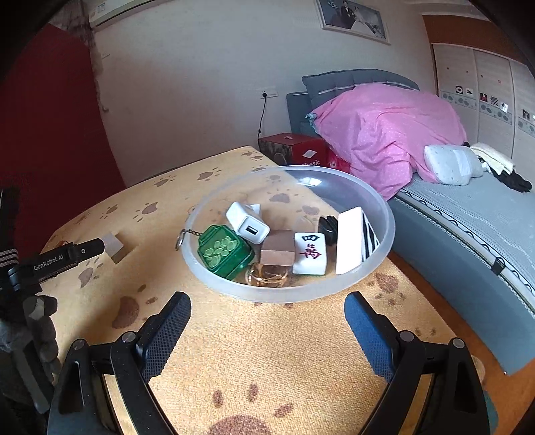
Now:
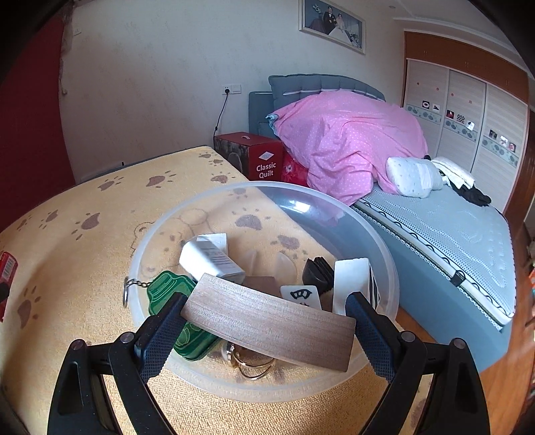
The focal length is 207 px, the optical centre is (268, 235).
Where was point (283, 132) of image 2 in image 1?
[323, 129]
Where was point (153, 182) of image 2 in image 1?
[203, 177]
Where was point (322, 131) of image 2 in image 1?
[358, 125]
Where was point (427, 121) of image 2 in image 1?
[463, 107]
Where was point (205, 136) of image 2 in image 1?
[249, 139]
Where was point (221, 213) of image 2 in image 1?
[258, 194]
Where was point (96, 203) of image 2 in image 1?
[154, 195]
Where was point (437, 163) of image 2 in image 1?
[476, 150]
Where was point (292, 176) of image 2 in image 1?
hidden
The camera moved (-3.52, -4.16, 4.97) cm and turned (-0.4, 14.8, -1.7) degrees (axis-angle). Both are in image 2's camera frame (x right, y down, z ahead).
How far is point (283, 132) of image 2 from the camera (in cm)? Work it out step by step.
Same point in image 1: (323, 129)
Lens distortion: too large to triangulate
Depth ≈ 134.8 cm
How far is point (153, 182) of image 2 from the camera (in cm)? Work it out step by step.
Same point in image 1: (203, 177)
Lens distortion: too large to triangulate
Depth ≈ 32.7 cm
